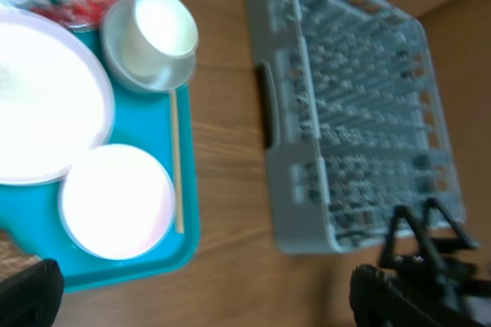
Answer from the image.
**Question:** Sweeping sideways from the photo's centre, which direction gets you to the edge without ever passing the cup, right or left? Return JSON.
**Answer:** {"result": "right"}

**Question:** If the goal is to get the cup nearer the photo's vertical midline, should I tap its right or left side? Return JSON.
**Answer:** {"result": "left"}

